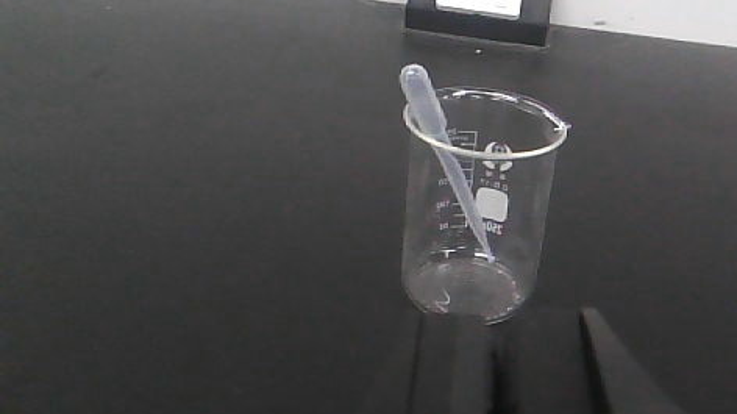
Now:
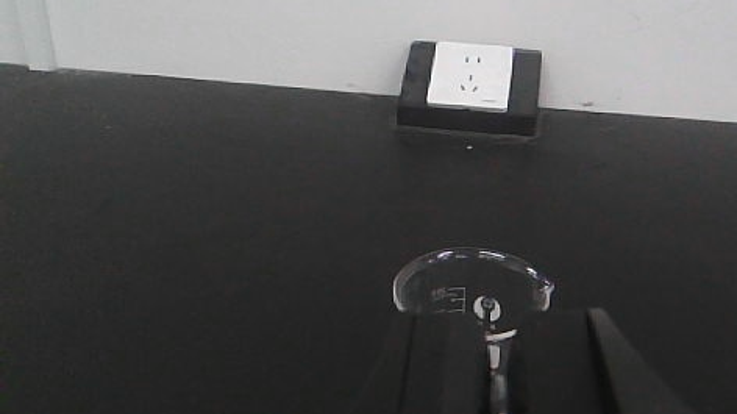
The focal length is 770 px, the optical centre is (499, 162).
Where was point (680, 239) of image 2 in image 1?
[691, 140]
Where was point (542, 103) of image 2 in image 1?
[554, 18]
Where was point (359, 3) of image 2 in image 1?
out of view
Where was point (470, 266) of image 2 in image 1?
[488, 109]
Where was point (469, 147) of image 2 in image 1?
[478, 51]
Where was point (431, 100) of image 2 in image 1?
[441, 3]
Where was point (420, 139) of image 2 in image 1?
[429, 41]
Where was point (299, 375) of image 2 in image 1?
[303, 223]
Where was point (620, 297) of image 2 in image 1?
[631, 182]
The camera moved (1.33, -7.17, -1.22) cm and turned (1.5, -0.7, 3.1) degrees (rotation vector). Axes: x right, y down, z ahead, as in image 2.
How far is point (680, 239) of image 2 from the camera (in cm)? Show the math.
In image 1: (691, 140)
Lens distortion: small
With the camera's turn undone = (691, 140) rotated by (-1.5, 0.7, -3.1) degrees = (700, 149)
Shift in y = 149 - 239 = -90 px
Pixels from centre = 149 - 162 = -13 px
Depth = (focal length · move down - pixels from centre · move ahead) / shift = (770 · (-7.17) - (-13) · (-1.22)) / (-90) = (-5520.9 - 15.86) / (-90) = -5536.76 / (-90) = 61.5 cm
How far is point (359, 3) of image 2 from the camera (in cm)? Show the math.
In image 1: out of view, so can't triangulate
Estimated depth ≈ 83.7 cm
